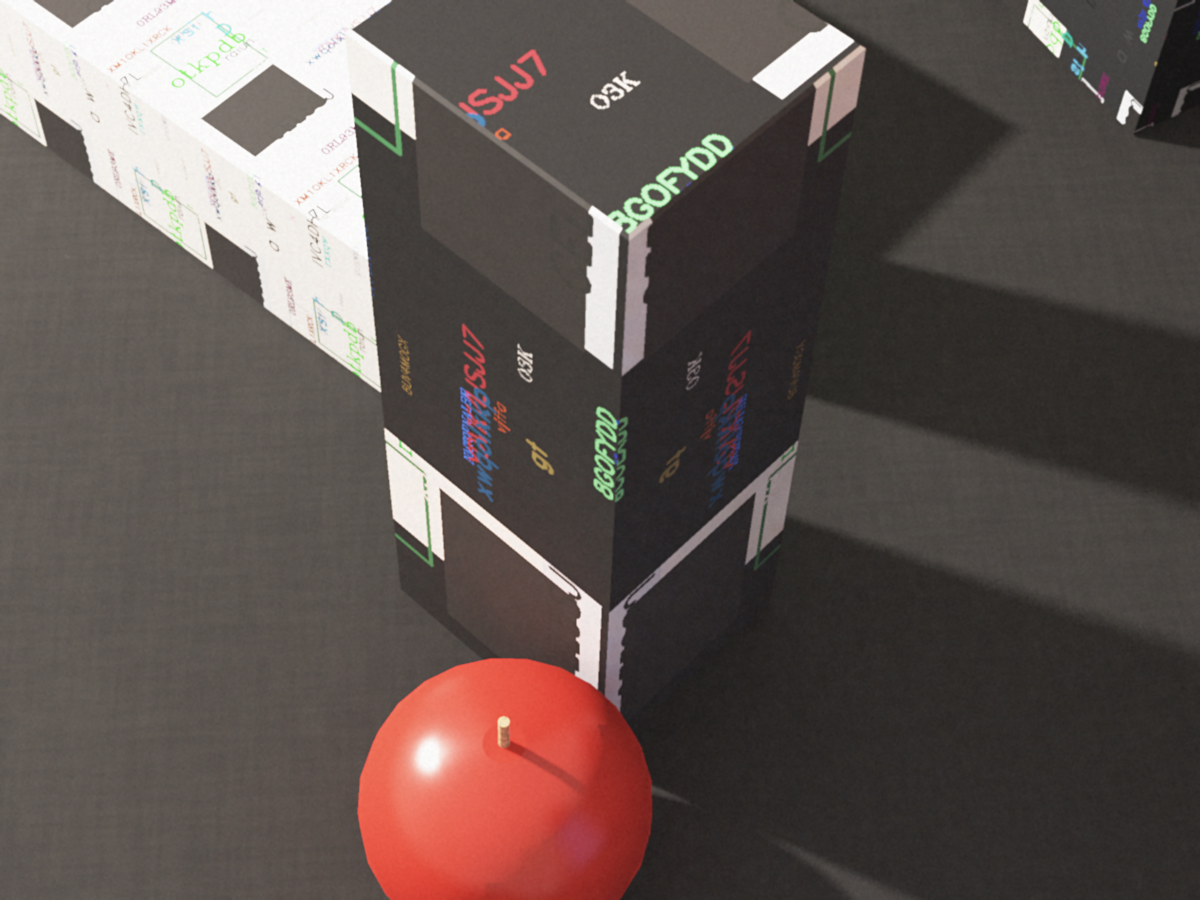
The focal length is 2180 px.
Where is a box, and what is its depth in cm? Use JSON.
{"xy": [597, 312], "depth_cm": 40.6}
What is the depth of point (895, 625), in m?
0.574
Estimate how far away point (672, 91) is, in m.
0.401
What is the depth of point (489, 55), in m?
0.405
